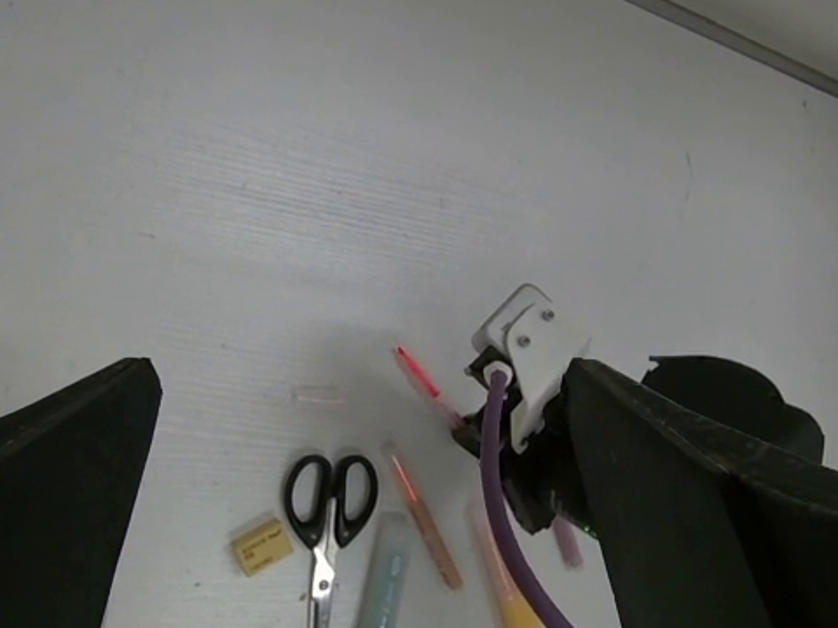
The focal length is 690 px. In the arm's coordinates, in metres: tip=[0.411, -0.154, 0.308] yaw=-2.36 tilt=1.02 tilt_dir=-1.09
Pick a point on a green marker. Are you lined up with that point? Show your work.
Green marker: pixel (376, 623)
Where the gripper would land if lowered vertically: (170, 351)
Error right in the image ~ 0.135 m
Error up in the image ~ -0.186 m
Image right, in the arm's axes = (cos(yaw), sin(yaw)) = (cos(-2.36), sin(-2.36)) = (-0.710, -0.704)
Image up, in the arm's axes = (-sin(yaw), cos(yaw)) = (0.704, -0.710)
Move = error right * image right + error up * image up = 0.135 * (-0.710, -0.704) + (-0.186) * (0.704, -0.710) = (-0.227, 0.037) m
Target = tip + move = (0.411, -0.154) + (-0.227, 0.037) = (0.184, -0.117) m
Distance to move = sqrt((-0.227)**2 + 0.037**2) = 0.230 m
Lined up (within 0.02 m)? 0.230 >= 0.02, so no
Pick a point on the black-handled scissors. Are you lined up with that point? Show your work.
Black-handled scissors: pixel (330, 527)
Where the gripper would land if lowered vertically: (170, 351)
Error right in the image ~ 0.104 m
Error up in the image ~ -0.119 m
Image right, in the arm's axes = (cos(yaw), sin(yaw)) = (cos(-2.36), sin(-2.36)) = (-0.710, -0.704)
Image up, in the arm's axes = (-sin(yaw), cos(yaw)) = (0.704, -0.710)
Move = error right * image right + error up * image up = 0.104 * (-0.710, -0.704) + (-0.119) * (0.704, -0.710) = (-0.158, 0.011) m
Target = tip + move = (0.411, -0.154) + (-0.158, 0.011) = (0.253, -0.143) m
Distance to move = sqrt((-0.158)**2 + 0.011**2) = 0.158 m
Lined up (within 0.02 m)? 0.158 >= 0.02, so no
